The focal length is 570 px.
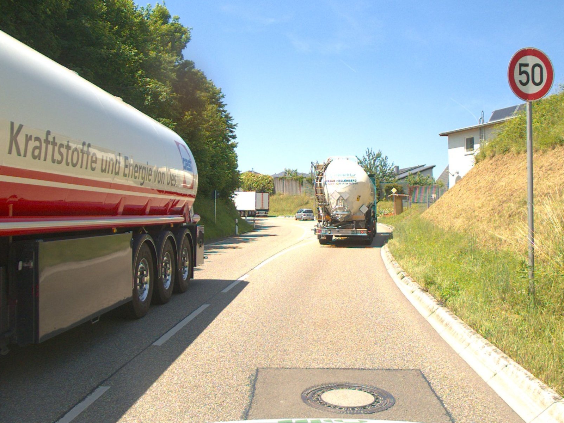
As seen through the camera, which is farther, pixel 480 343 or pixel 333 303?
pixel 333 303

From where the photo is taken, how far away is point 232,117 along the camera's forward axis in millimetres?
57972

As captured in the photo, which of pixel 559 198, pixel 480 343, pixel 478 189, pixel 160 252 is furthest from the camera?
pixel 478 189

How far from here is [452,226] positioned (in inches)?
771

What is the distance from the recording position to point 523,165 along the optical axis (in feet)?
64.4

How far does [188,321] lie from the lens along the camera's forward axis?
796 centimetres

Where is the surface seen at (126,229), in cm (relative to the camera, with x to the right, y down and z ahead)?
(-216, 23, 795)

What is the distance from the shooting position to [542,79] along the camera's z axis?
6.53m

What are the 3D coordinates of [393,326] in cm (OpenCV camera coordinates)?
(147, 146, 752)

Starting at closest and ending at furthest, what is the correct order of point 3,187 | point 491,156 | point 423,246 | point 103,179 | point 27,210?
point 3,187
point 27,210
point 103,179
point 423,246
point 491,156

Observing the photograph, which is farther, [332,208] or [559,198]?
[332,208]

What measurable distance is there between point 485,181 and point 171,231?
17.0 meters

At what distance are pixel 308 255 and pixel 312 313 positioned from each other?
1194 cm

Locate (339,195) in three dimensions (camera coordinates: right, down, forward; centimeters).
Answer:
(248, -65, 2446)

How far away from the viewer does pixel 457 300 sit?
7.87 m

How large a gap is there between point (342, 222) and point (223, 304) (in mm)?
15944

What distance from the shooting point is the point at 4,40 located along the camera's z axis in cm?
513

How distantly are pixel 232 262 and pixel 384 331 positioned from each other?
1036 centimetres

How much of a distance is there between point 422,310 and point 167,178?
15.1ft

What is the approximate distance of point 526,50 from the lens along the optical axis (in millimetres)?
6484

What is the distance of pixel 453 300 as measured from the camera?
26.3 ft

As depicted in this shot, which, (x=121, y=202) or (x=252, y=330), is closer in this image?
(x=252, y=330)

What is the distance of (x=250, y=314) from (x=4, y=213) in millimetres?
4244
